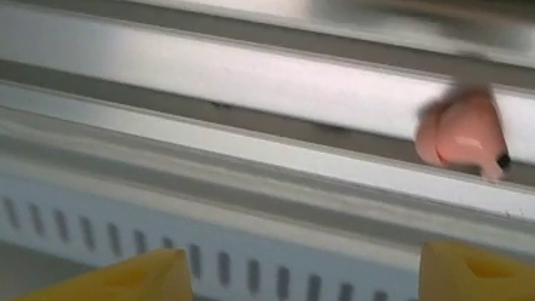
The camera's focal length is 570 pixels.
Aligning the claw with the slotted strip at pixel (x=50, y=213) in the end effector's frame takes 4in left and 3in down.
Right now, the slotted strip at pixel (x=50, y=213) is 6in from the gripper tips.
